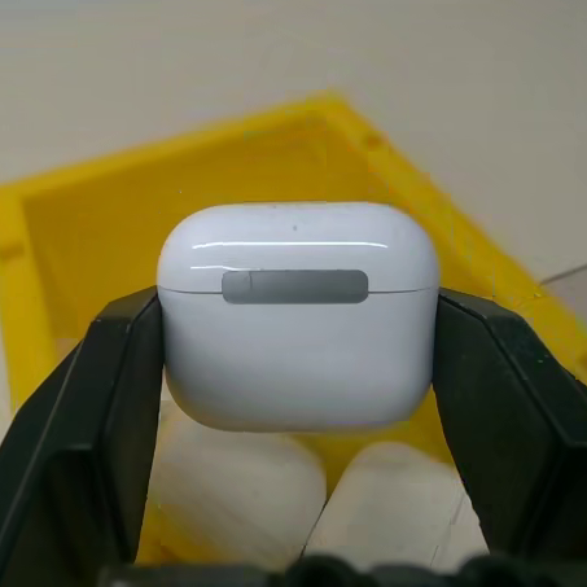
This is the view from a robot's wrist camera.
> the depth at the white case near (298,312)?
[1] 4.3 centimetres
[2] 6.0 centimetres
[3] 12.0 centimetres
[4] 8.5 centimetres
4
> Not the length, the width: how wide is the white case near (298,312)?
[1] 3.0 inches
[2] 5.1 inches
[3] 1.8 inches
3
